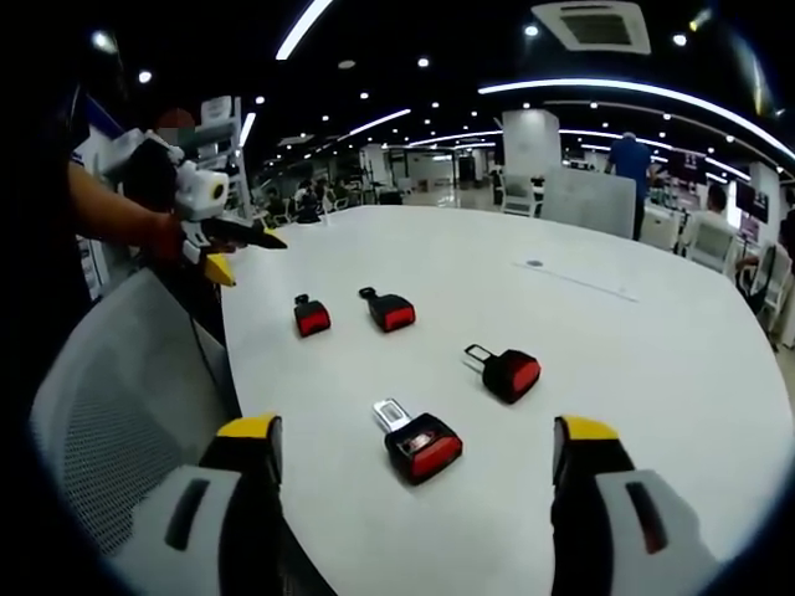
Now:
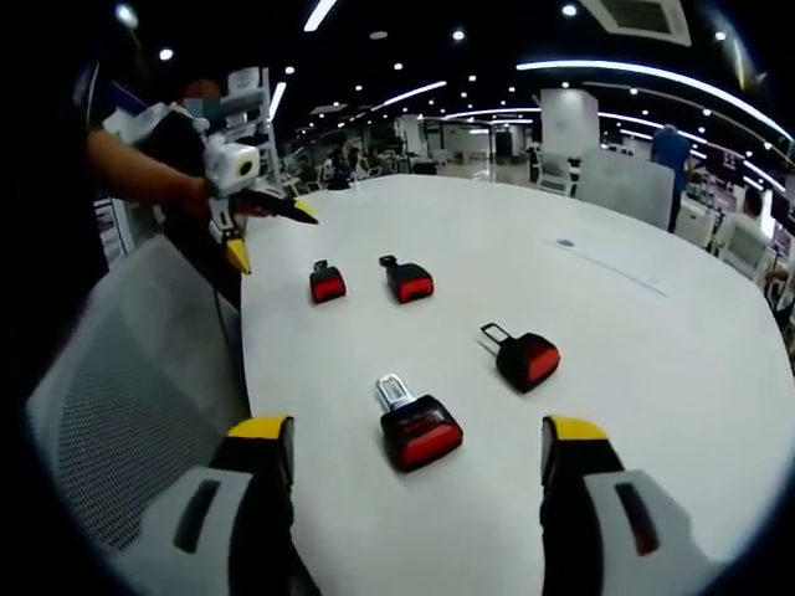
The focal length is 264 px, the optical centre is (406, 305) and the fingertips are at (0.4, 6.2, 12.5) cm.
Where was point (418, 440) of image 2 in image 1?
[422, 454]
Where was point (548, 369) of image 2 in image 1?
[531, 380]
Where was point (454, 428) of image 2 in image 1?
[454, 440]
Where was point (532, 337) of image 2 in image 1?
[513, 353]
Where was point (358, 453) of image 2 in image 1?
[366, 473]
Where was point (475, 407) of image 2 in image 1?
[467, 421]
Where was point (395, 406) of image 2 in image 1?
[396, 427]
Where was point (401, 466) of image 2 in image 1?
[410, 479]
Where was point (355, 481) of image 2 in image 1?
[368, 499]
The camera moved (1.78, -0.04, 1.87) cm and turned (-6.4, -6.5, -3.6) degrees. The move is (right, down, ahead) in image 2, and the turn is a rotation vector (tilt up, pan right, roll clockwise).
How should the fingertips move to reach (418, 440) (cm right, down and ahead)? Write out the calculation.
In image 1: (422, 454)
Lens distortion: large, but it has little effect on this depth
Without the rotation = (422, 454) rotated by (6.4, 6.5, 3.6) degrees = (443, 420)
Disparity in x = 443 − 418 = 25 px
Pixels from centre = 443 − 406 = 37 px
Depth = (focal length × move right − pixels from centre × move ahead) ÷ disparity = (264 × 1.78 − 37 × 1.87) ÷ 25 = (469.92 − 69.19) ÷ 25 = 400.73 ÷ 25 = 16.0 cm
Right of the camera ≈ 0.8 cm
Down from the camera ≈ 9.0 cm
From the fingertips = (right, down, depth) − fingertips = (0.8, 9.0, 16.0) − (0.4, 6.2, 12.5) = (0.4, 2.8, 3.5) cm
Between the fingers? no
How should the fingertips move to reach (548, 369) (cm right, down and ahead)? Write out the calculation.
In image 1: (531, 380)
Lens distortion: too large to triangulate
Depth by eye ≈ 20.5 cm
Right of the camera ≈ 12.6 cm
Down from the camera ≈ 5.7 cm
From the fingertips = (right, down, depth) − fingertips = (12.6, 5.7, 20.5) − (0.4, 6.2, 12.5) = (12.2, -0.5, 8.0) cm
Between the fingers? no
